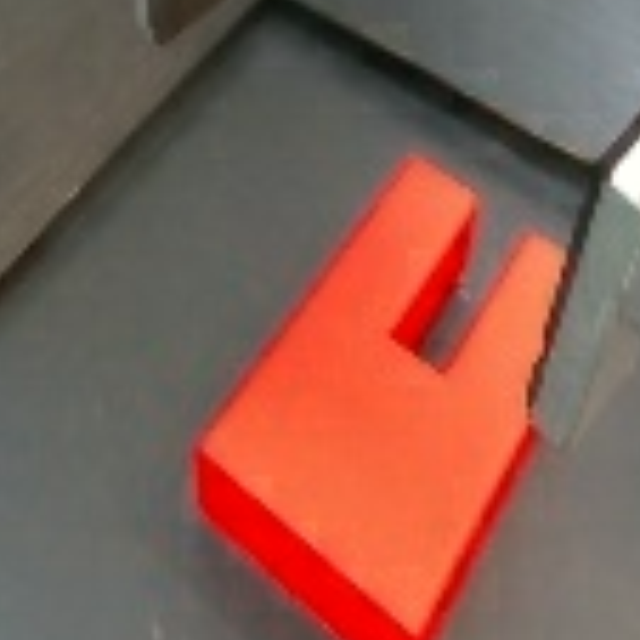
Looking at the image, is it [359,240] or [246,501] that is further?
[359,240]

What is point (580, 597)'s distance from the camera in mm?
225

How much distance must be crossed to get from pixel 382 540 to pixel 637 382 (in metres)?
0.101

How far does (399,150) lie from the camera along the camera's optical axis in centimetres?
30.4

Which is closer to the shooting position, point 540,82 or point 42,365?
point 42,365

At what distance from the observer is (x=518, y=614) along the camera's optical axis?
222 mm

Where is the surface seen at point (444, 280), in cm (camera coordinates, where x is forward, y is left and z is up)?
(26.1, -3.6, 0.9)

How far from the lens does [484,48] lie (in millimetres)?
304

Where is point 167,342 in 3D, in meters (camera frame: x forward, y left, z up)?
(0.256, 0.044, -0.005)

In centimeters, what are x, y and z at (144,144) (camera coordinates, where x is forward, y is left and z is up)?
(29.7, 5.9, 4.4)

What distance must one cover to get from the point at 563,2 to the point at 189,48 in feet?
0.412

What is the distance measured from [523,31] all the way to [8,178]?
170 mm

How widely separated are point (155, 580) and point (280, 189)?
0.366ft

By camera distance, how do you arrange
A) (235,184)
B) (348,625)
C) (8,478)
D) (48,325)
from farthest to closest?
1. (235,184)
2. (48,325)
3. (8,478)
4. (348,625)

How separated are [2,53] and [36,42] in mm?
12

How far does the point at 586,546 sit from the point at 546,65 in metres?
0.126

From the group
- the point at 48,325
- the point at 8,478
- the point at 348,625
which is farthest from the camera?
the point at 48,325

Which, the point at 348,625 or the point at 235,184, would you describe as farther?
the point at 235,184

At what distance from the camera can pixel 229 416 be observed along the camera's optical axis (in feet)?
0.709

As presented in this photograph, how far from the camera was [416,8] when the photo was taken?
12.30 inches

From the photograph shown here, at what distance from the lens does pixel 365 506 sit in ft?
0.675

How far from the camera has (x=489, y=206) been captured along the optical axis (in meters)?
0.294

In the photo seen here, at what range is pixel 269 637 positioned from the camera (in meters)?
0.214
